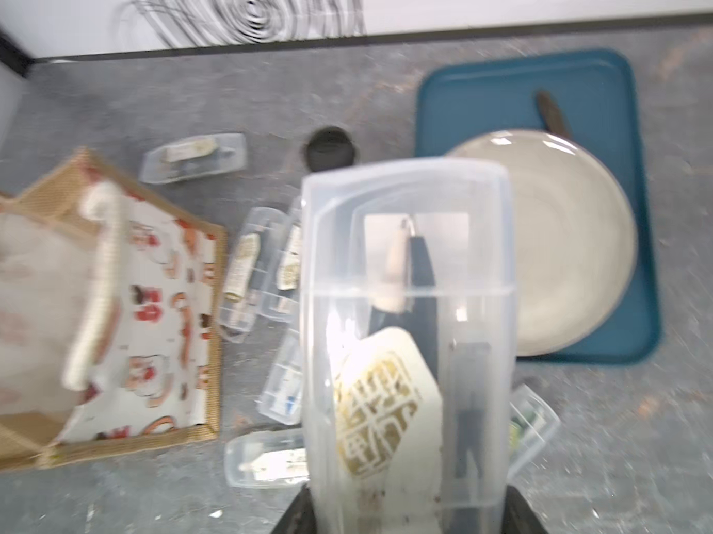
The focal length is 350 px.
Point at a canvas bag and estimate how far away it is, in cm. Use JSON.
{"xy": [20, 297], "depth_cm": 31.2}
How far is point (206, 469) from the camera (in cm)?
34.8
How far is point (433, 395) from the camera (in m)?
0.07
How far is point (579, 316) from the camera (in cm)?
29.8
